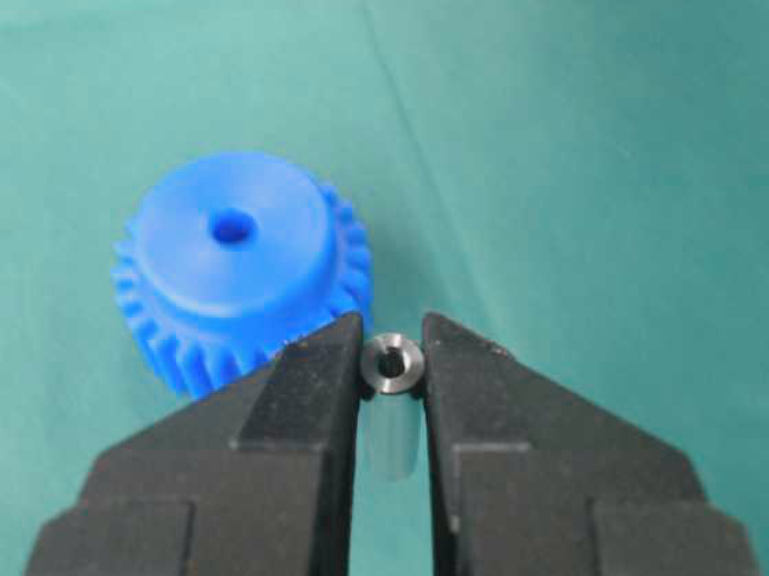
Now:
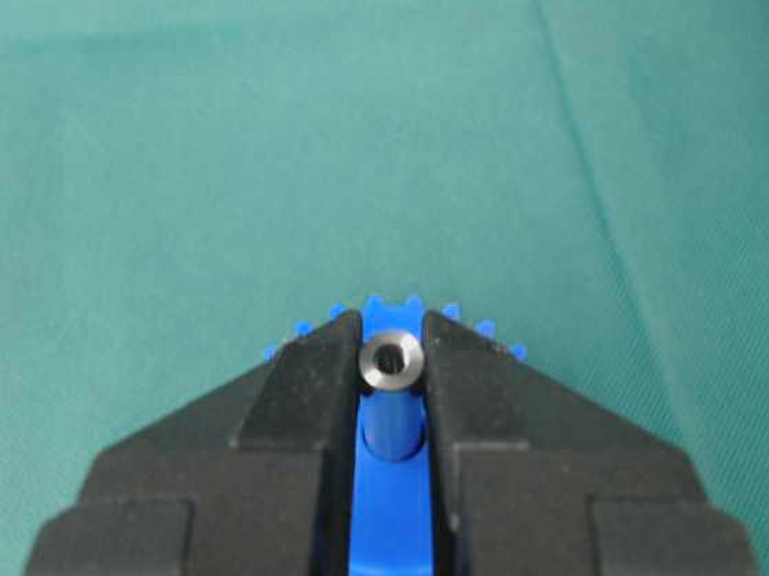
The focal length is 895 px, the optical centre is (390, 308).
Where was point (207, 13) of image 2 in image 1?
[102, 3]
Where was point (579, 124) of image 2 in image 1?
[391, 58]
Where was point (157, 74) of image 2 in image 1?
[64, 48]
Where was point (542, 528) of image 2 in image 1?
on the gripper
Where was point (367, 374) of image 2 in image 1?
moved
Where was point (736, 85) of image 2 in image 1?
[509, 24]
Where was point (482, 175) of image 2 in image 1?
[317, 97]
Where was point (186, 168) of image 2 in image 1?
[89, 110]
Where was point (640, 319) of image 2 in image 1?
[436, 183]
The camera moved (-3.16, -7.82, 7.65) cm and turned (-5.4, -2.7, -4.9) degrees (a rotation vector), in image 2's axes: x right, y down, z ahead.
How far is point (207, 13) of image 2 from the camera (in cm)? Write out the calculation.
Same point in image 1: (102, 3)
Lens distortion: small
With the camera's turn undone = (102, 3) rotated by (5.4, 2.7, 4.9) degrees = (169, -112)
Parallax in y = -112 - 13 = -125 px
Pixels from centre = -112 - 308 = -420 px
Depth = (focal length · move down - pixels from centre · move ahead) / parallax = (895 · (-7.82) - (-420) · 7.65) / (-125) = (-6998.9 - (-3213)) / (-125) = -3785.9 / (-125) = 30.3 cm
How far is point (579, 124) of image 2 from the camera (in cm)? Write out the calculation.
Same point in image 1: (391, 58)
Lens distortion: small
With the camera's turn undone = (391, 58) rotated by (5.4, 2.7, 4.9) degrees = (460, -33)
Parallax in y = -33 - 124 = -157 px
Pixels from centre = -33 - 308 = -341 px
Depth = (focal length · move down - pixels from centre · move ahead) / parallax = (895 · (-7.82) - (-341) · 7.65) / (-157) = (-6998.9 - (-2608.65)) / (-157) = -4390.25 / (-157) = 28.0 cm
